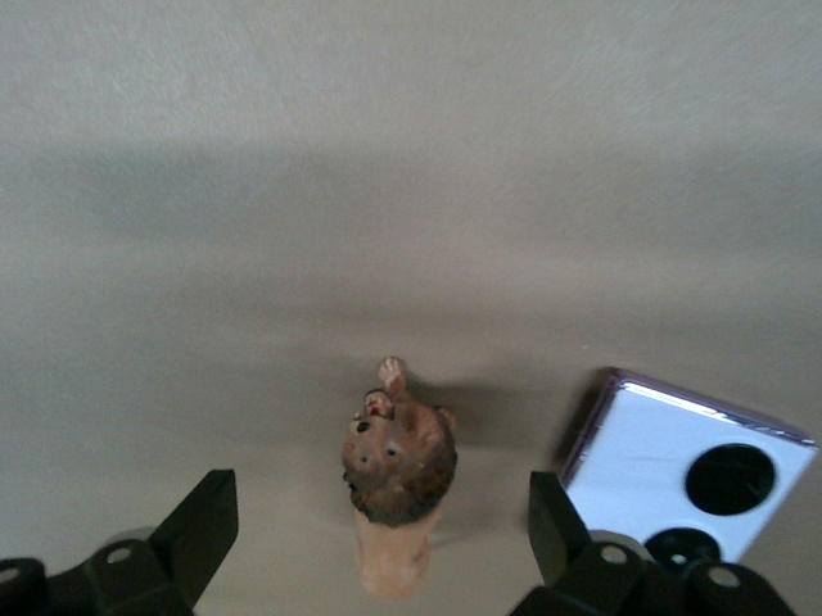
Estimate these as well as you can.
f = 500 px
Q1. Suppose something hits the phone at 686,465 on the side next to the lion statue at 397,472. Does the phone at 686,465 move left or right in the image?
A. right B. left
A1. A

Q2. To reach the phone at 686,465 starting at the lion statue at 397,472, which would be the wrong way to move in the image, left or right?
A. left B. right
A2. A

